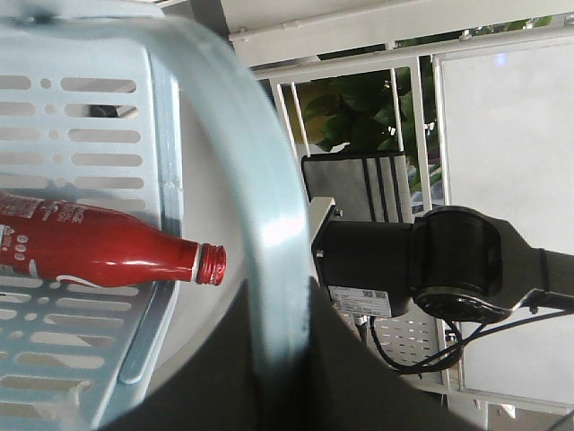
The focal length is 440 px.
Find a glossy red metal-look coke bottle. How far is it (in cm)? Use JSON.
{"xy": [98, 247], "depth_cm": 26.6}
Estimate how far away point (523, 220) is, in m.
1.085
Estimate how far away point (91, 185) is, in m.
0.302
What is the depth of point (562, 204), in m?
1.032
